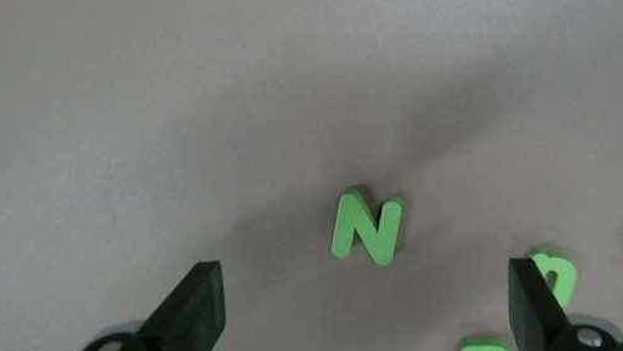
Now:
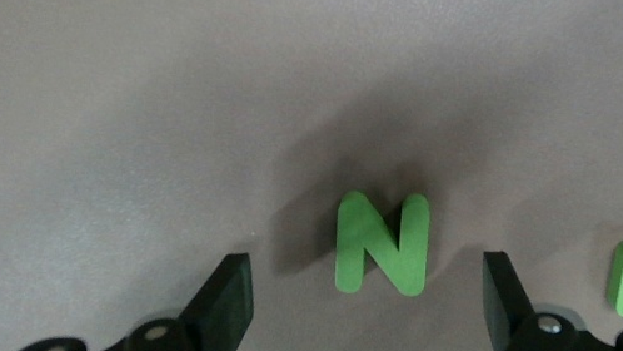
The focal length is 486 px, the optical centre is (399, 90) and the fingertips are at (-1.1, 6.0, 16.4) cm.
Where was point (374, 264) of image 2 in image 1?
[360, 240]
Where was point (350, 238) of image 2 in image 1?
[345, 220]
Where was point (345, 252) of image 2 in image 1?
[341, 229]
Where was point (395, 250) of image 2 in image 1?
[375, 232]
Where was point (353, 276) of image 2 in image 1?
[344, 246]
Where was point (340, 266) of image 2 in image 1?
[336, 238]
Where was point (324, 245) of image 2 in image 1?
[326, 222]
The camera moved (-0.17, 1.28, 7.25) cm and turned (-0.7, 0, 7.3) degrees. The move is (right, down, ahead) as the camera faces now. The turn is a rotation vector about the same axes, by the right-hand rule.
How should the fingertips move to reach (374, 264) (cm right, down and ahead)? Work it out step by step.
Same point in image 1: (360, 240)
Lens distortion: small
Corrected for the turn = (360, 240) rotated by (0.7, 0, -7.3) degrees = (379, 237)
Disparity in y = 237 - 264 = -27 px
Pixels from centre = 237 - 90 = 147 px
Depth = (focal length × move down - pixels from centre × move ahead) / disparity = (486 × 1.28 - 147 × 7.25) / (-27) = (622.08 - 1065.75) / (-27) = -443.67 / (-27) = 16.4 cm
Right of the camera = (x - centre x) × depth / focal length = (374 - 399) × 16.4 / 486 = -0.8 cm
Down from the camera = (y - centre y) × depth / focal length = (264 - 90) × 16.4 / 486 = 5.9 cm
Offset = (right, down, depth) - fingertips = (-0.8, 5.9, 16.4) - (-1.1, 6.0, 16.4) = (0.3, -0.1, 0.0) cm
Would the fingertips close on that exact spot? yes
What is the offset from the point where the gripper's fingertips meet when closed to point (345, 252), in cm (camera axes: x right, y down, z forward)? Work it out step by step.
Same point in image 1: (341, 229)
Lens distortion: small, but the parallax is too slight for a reliable depth
Depth ≈ 15.6 cm
Right of the camera = (x - centre x) × depth / focal length = (345 - 399) × 15.6 / 486 = -1.7 cm
Down from the camera = (y - centre y) × depth / focal length = (252 - 90) × 15.6 / 486 = 5.2 cm
Offset = (right, down, depth) - fingertips = (-1.7, 5.2, 15.6) - (-1.1, 6.0, 16.4) = (-0.6, -0.8, -0.8) cm
Would the fingertips close on that exact spot? yes
